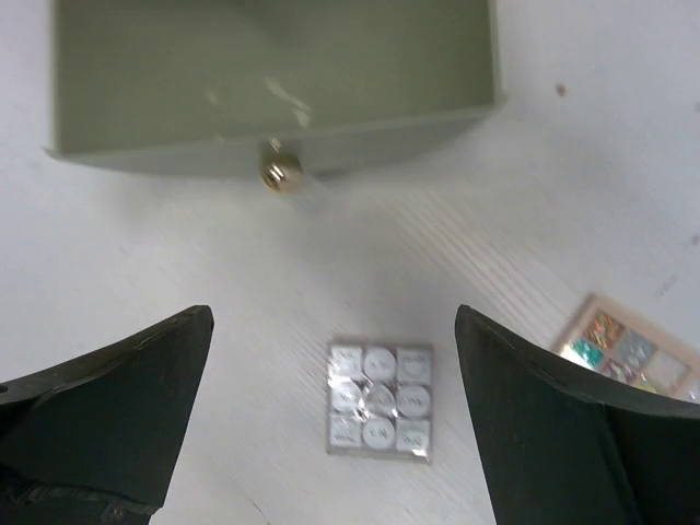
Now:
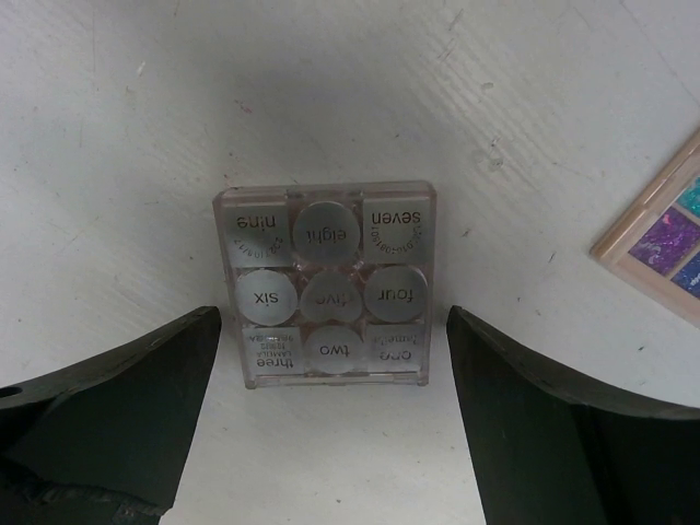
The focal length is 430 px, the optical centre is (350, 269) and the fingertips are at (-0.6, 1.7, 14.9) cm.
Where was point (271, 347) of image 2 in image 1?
[344, 427]
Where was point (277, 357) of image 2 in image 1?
[346, 434]
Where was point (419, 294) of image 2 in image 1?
[426, 402]
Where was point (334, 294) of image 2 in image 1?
[381, 398]
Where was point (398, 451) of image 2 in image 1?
out of view
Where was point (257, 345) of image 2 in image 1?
[337, 425]
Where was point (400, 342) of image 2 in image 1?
[415, 432]
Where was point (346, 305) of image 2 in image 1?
[387, 405]
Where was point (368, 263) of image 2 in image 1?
[399, 381]
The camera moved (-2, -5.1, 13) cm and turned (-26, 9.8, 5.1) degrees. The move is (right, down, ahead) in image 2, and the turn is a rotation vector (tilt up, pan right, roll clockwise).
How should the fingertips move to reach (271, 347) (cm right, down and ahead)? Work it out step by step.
Match in image 1: (344, 427)
Lens distortion: small
Without the rotation = (344, 427) rotated by (26, -9.8, -5.1) degrees = (276, 229)
Parallax in y = 229 - 347 = -118 px
Pixels from centre = 229 - 269 = -40 px
Depth = (focal length · move down - pixels from centre · move ahead) / parallax = (430 · (-5.1) - (-40) · 13) / (-118) = (-2193 - (-520)) / (-118) = -1673 / (-118) = 14.2 cm
Right of the camera = (x - centre x) · depth / focal length = (271 - 350) · 14.2 / 430 = -2.6 cm
Down from the camera = (y - centre y) · depth / focal length = (347 - 269) · 14.2 / 430 = 2.6 cm
Offset = (right, down, depth) - fingertips = (-2.6, 2.6, 14.2) - (-0.6, 1.7, 14.9) = (-2.0, 0.9, -0.7) cm
Between the fingers? yes
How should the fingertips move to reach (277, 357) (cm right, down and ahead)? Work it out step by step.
Match in image 1: (346, 434)
Lens distortion: small
Without the rotation = (346, 434) rotated by (26, -9.8, -5.1) degrees = (279, 235)
Parallax in y = 235 - 357 = -122 px
Pixels from centre = 235 - 269 = -34 px
Depth = (focal length · move down - pixels from centre · move ahead) / parallax = (430 · (-5.1) - (-34) · 13) / (-122) = (-2193 - (-442)) / (-122) = -1751 / (-122) = 14.4 cm
Right of the camera = (x - centre x) · depth / focal length = (277 - 350) · 14.4 / 430 = -2.4 cm
Down from the camera = (y - centre y) · depth / focal length = (357 - 269) · 14.4 / 430 = 2.9 cm
Offset = (right, down, depth) - fingertips = (-2.4, 2.9, 14.4) - (-0.6, 1.7, 14.9) = (-1.8, 1.2, -0.5) cm
Between the fingers? yes
